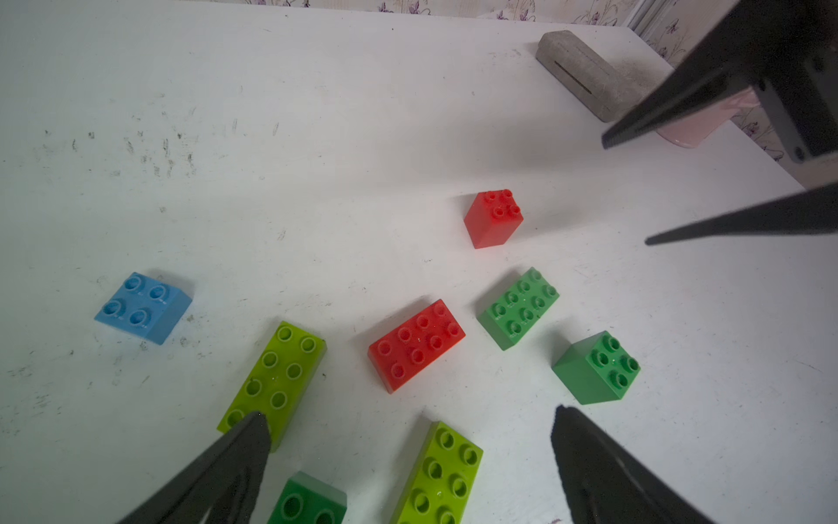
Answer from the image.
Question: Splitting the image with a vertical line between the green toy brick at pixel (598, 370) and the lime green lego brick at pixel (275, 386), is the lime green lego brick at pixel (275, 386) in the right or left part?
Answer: left

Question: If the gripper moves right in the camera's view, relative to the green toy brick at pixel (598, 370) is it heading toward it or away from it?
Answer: toward it

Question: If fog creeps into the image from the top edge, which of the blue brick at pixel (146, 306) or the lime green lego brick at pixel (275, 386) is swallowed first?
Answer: the blue brick

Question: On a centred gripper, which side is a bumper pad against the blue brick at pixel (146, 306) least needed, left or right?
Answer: right

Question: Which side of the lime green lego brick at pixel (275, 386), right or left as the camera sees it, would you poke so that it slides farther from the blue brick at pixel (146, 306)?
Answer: left

